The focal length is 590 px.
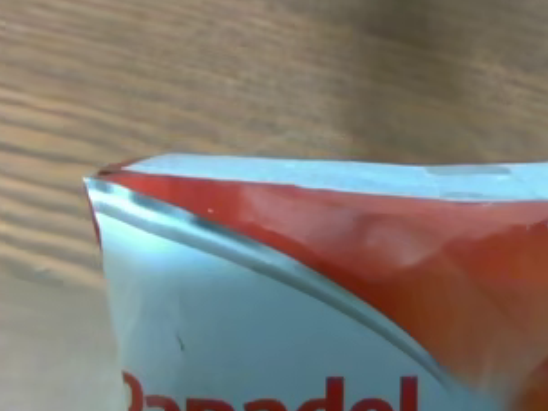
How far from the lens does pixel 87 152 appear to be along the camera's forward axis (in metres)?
0.279

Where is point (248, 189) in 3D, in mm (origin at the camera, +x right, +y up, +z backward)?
(-3, 2, -70)

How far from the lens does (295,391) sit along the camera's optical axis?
7.0cm

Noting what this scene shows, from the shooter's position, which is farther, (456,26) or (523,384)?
(456,26)

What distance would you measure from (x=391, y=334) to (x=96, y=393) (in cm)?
23.8

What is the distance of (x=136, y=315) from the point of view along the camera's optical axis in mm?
71

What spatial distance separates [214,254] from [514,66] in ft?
0.742

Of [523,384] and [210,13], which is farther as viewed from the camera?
[210,13]

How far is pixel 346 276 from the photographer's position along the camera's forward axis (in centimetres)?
6.8

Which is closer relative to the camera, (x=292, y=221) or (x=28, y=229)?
(x=292, y=221)

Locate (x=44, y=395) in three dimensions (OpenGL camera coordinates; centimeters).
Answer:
(-10.2, -8.5, -28.0)

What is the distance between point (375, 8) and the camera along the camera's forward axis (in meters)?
0.261

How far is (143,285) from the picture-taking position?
7.0cm

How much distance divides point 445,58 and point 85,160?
0.169 metres

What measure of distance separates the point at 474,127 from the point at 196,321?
0.214 meters

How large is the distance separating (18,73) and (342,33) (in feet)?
0.488

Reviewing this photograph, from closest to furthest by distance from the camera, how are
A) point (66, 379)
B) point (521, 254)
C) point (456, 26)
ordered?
point (521, 254) → point (456, 26) → point (66, 379)

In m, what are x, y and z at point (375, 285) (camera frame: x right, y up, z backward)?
(0.012, -0.009, -0.068)

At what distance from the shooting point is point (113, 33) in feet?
0.915

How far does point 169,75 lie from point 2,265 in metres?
0.114

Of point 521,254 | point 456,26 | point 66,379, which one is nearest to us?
point 521,254

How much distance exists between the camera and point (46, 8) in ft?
0.931

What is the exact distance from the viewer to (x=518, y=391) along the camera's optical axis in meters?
0.070
